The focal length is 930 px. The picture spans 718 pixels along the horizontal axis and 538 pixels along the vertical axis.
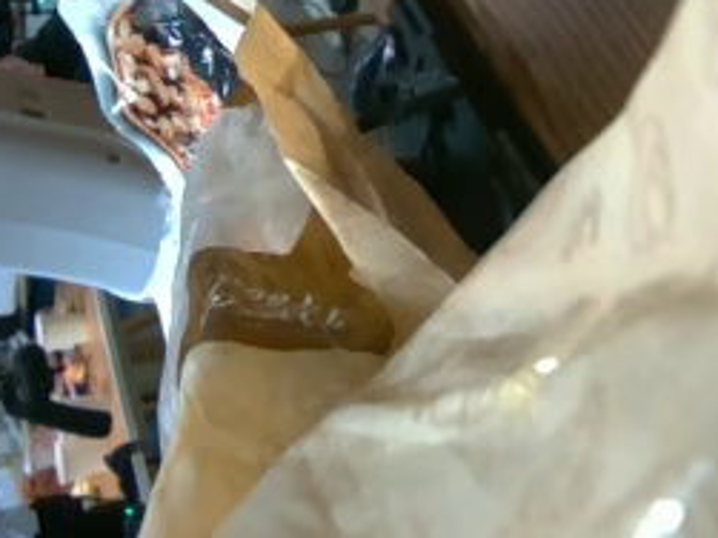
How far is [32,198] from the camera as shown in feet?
1.033

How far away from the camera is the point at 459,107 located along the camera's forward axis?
439mm

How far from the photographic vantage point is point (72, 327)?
1787mm

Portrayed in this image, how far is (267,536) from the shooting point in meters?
0.080

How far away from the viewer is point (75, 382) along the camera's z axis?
5.744 feet

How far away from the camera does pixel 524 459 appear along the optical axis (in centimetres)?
6.8

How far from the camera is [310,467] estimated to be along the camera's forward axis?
0.079 meters

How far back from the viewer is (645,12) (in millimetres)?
349

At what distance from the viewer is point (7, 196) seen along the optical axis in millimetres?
309
